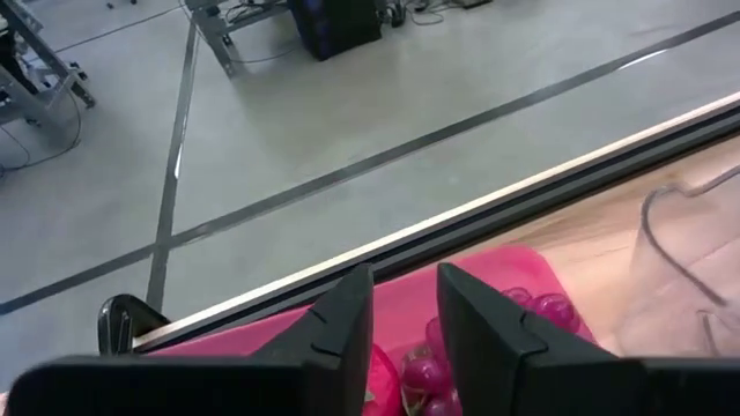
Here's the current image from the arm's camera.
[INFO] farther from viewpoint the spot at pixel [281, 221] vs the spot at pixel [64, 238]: the spot at pixel [64, 238]
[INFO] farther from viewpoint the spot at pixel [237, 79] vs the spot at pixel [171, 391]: the spot at pixel [237, 79]
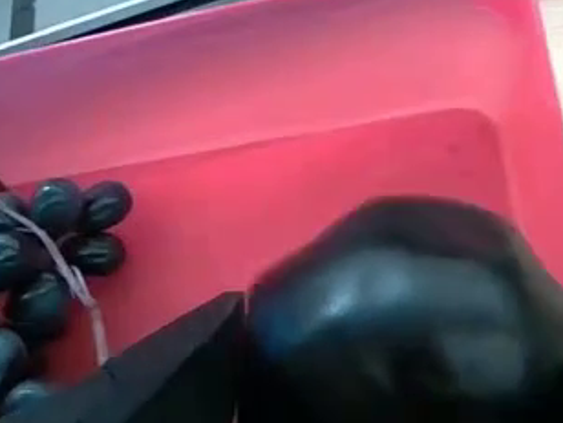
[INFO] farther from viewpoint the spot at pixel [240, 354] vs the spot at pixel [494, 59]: the spot at pixel [494, 59]
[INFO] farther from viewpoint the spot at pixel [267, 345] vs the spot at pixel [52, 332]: the spot at pixel [52, 332]
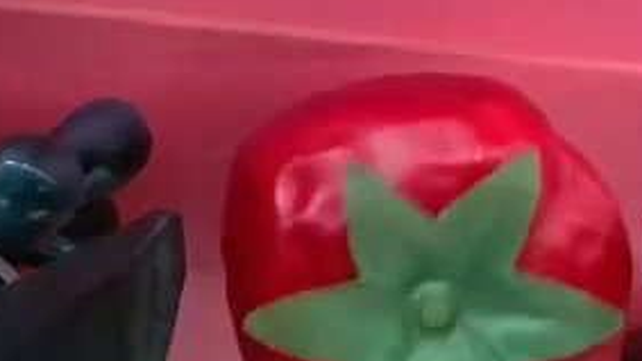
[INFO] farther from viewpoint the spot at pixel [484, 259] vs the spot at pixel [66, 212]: the spot at pixel [66, 212]
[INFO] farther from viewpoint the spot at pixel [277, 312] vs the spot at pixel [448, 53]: the spot at pixel [448, 53]
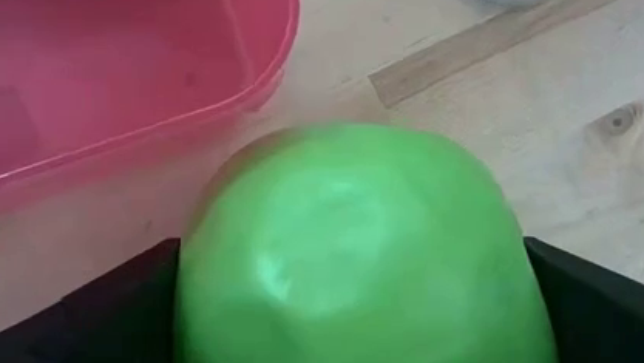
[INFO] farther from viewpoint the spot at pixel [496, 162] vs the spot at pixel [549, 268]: the spot at pixel [496, 162]
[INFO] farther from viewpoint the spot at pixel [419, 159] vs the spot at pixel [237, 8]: the spot at pixel [237, 8]
